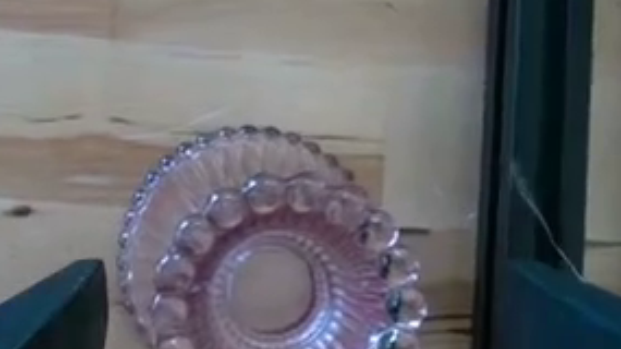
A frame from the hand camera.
### Work out how far the spot at 110,278 is from the camera's viewpoint.
17.7 cm.

### How far into the scene is the spot at 434,51, counting from the camera?
19.1 cm.

### Taking 30 cm as the threshold, is the spot at 480,341 beyond it from the camera? (Y/N)
N.

### Please tell me the depth of the spot at 574,151 as seen from the camera.
17.7 cm.

